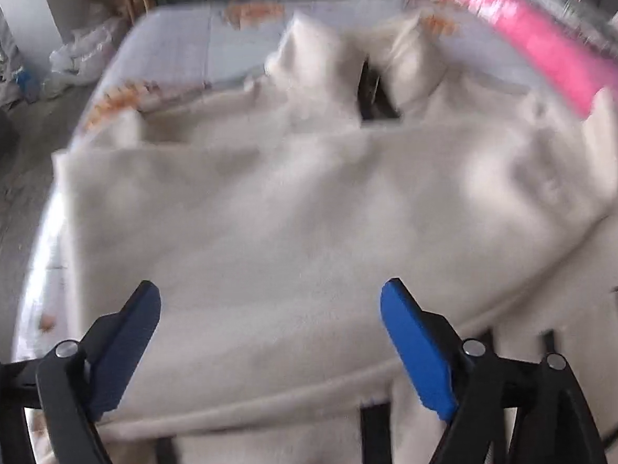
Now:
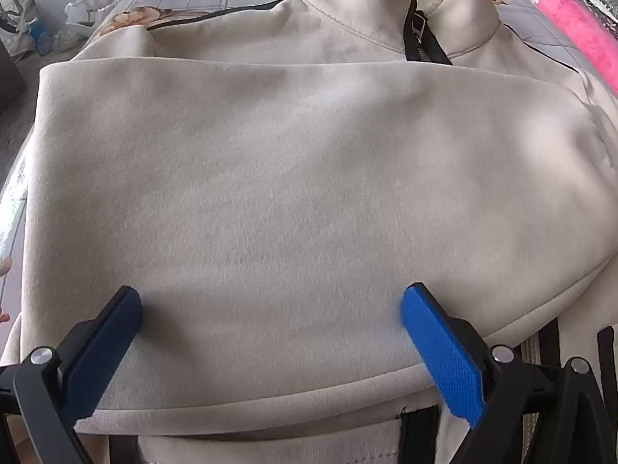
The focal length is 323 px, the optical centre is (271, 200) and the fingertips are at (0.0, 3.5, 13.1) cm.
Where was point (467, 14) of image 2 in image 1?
[415, 67]
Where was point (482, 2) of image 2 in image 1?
[428, 55]
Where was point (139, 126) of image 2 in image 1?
[147, 205]
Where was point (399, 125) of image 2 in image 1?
[352, 188]
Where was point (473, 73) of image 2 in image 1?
[416, 130]
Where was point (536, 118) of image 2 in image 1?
[475, 160]
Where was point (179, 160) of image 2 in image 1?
[183, 231]
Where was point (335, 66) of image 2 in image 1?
[299, 140]
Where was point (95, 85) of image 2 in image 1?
[107, 173]
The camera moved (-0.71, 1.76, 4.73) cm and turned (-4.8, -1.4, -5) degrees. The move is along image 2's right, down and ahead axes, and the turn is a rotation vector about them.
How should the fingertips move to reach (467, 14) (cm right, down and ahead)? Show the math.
Same point in image 1: (415, 67)
Lens distortion: too large to triangulate
Depth ≈ 17.9 cm
Right of the camera ≈ 14.8 cm
Down from the camera ≈ -14.0 cm
Offset = (right, down, depth) - fingertips = (14.8, -14.0, 17.9) - (0.0, 3.5, 13.1) = (14.8, -17.5, 4.8) cm
Would closing now pinch that exact spot? no
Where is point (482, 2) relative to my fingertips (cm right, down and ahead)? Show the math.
Same point in image 1: (428, 55)
Lens distortion: too large to triangulate
Depth ≈ 17.6 cm
Right of the camera ≈ 16.6 cm
Down from the camera ≈ -15.5 cm
Offset = (right, down, depth) - fingertips = (16.6, -15.5, 17.6) - (0.0, 3.5, 13.1) = (16.6, -19.0, 4.5) cm
Would closing now pinch that exact spot? no
